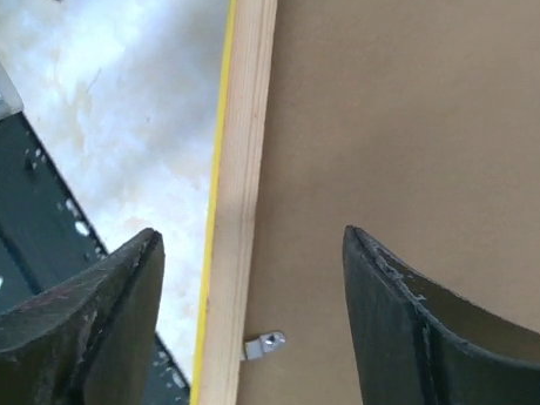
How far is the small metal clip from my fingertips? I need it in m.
The small metal clip is 0.067 m away.
